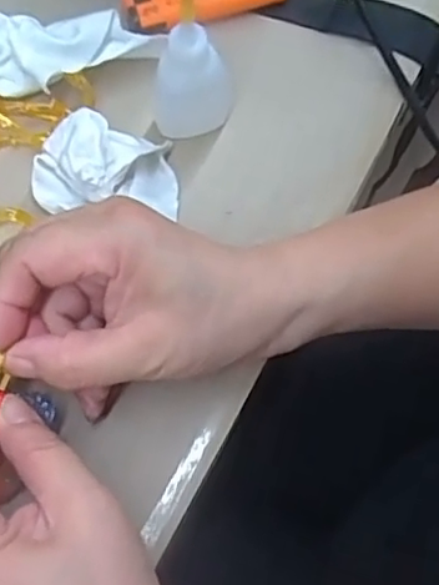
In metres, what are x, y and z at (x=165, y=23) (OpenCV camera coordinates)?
(-0.028, -0.130, 0.367)

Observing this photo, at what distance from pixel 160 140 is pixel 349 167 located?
3.66 inches

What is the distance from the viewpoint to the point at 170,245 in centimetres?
26.2

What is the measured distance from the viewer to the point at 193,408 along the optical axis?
316 mm

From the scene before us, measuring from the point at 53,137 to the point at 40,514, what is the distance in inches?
6.88

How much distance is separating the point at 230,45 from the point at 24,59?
10.2 centimetres

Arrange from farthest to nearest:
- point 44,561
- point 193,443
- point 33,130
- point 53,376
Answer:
point 33,130, point 193,443, point 53,376, point 44,561

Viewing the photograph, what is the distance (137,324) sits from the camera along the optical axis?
0.26m

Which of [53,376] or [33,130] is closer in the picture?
[53,376]

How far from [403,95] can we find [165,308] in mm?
192

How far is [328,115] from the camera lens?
0.38 meters

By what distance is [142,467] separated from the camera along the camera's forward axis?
0.31m

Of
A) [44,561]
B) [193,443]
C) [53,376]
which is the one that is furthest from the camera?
[193,443]

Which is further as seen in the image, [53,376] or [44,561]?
[53,376]

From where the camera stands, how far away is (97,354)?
0.26m

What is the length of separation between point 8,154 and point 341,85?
167mm

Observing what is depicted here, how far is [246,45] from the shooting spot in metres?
0.38

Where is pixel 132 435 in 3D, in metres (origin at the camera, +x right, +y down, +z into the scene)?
(-0.038, 0.062, 0.311)

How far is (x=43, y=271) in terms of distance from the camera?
0.26m

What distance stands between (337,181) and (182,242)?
126 mm

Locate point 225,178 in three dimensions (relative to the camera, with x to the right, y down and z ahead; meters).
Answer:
(0.001, -0.053, 0.355)

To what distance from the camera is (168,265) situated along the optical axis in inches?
10.20
